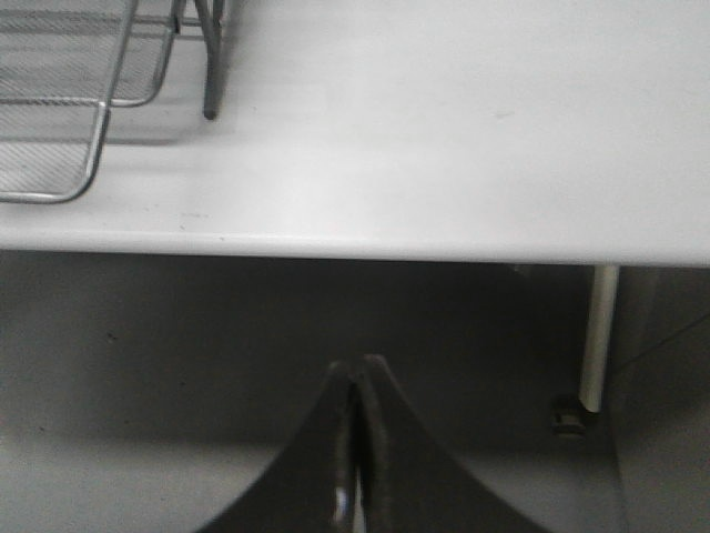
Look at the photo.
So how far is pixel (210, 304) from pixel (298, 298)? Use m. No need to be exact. About 0.2 m, straight-line.
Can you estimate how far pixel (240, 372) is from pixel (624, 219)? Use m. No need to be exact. Just about 0.9 m.
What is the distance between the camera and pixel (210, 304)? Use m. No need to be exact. I'd say 1.2 m.
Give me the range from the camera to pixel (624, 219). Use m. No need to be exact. Roughly 0.4 m from the viewpoint.
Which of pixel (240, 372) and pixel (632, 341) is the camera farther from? My answer is pixel (240, 372).
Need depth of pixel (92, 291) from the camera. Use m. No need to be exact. Somewhere near 1.2 m.
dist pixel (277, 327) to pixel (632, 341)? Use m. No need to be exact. 0.7 m
